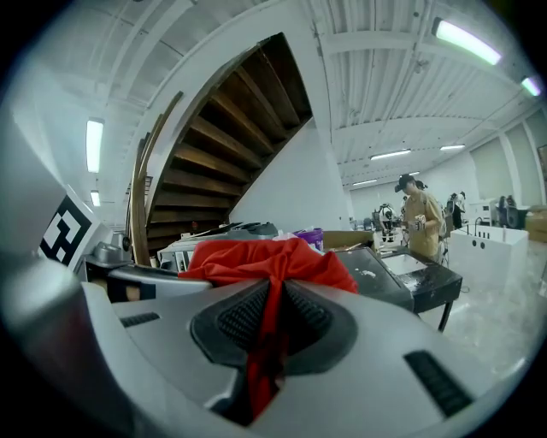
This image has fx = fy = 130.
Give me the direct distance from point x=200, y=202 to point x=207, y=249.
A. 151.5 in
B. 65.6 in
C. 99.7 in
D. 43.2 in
B.
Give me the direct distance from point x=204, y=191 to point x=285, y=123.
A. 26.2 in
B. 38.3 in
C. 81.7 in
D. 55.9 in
D.
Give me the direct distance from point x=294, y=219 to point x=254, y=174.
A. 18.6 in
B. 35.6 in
B.
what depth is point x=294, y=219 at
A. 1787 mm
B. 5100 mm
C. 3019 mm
A.
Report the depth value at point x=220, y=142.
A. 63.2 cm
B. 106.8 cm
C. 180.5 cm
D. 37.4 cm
B.
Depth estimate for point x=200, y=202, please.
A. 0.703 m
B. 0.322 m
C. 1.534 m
C.
